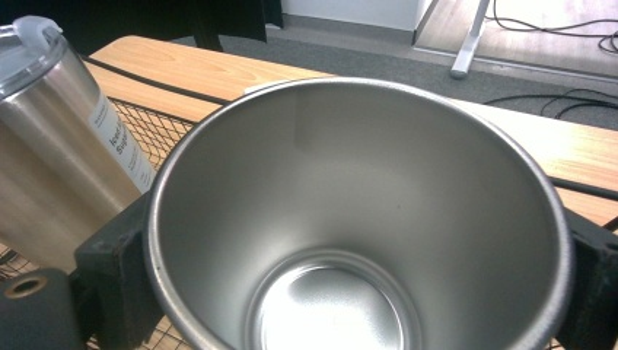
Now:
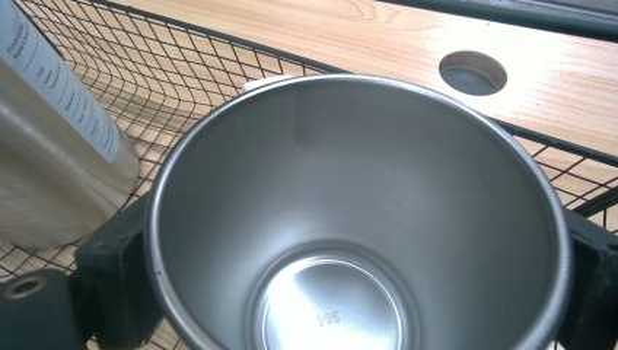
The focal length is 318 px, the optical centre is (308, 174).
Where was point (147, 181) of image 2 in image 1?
hidden
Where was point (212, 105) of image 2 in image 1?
hidden
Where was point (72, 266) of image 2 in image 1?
hidden
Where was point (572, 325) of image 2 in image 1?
on the gripper
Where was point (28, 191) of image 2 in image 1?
hidden
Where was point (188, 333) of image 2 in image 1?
on the gripper
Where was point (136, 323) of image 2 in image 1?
on the gripper
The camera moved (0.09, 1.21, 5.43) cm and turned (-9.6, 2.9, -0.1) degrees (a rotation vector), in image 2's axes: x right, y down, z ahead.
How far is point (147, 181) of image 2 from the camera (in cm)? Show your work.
Same point in image 1: hidden, so can't triangulate
Depth ≈ 20.3 cm
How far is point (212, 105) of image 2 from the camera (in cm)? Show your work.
Same point in image 1: hidden, so can't triangulate
Depth ≈ 23.2 cm
